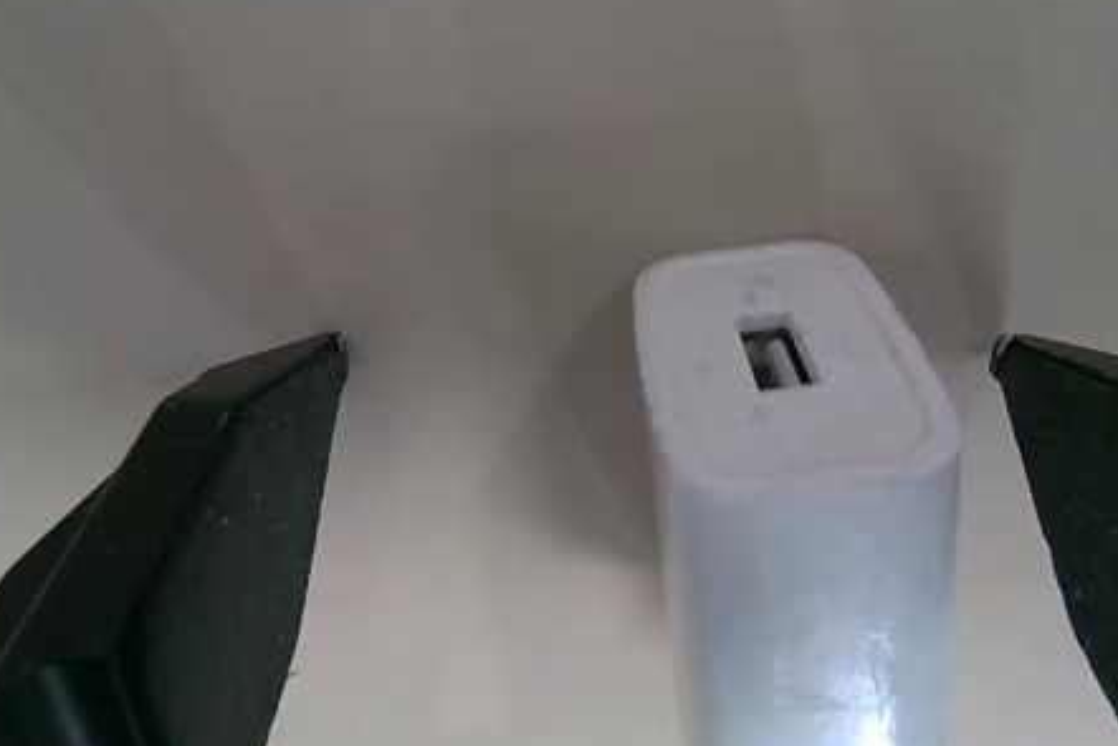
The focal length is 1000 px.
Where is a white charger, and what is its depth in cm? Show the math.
Pixel: (805, 428)
Endpoints: (666, 574), (952, 541)
Apparent size = sqrt((952 - 666)**2 + (574 - 541)**2) = 288 px
True size ~ 2.4 cm
Distance from the camera = focal length * true size / apparent size = 1000 * 2.4 / 288 = 8.3 cm
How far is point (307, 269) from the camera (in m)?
0.10
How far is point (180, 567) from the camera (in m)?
0.06
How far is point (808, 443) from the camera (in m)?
0.08
